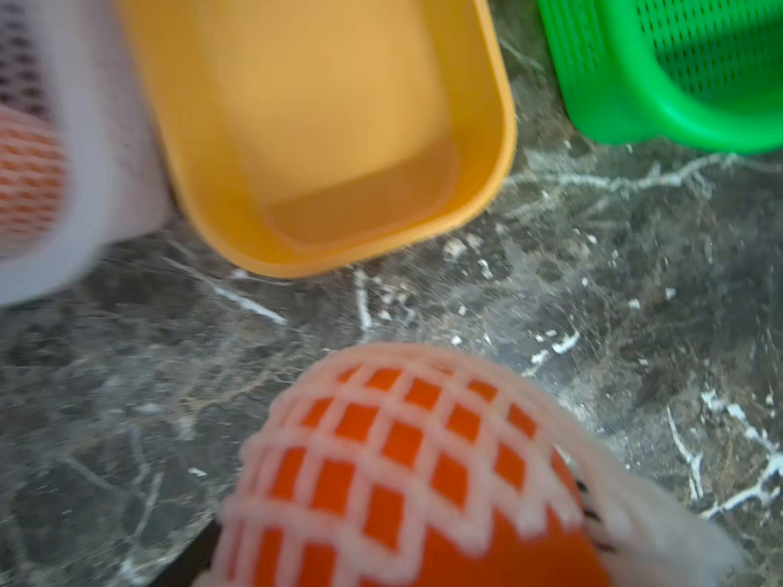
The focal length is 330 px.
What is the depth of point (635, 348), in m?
0.241
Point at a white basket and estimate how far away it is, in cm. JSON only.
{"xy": [39, 33], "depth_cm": 11.2}
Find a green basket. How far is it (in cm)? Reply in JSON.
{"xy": [722, 75], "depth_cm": 23.6}
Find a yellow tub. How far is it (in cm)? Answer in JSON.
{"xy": [338, 124], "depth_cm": 21.8}
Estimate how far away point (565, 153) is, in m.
0.234
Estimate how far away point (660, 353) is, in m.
0.242
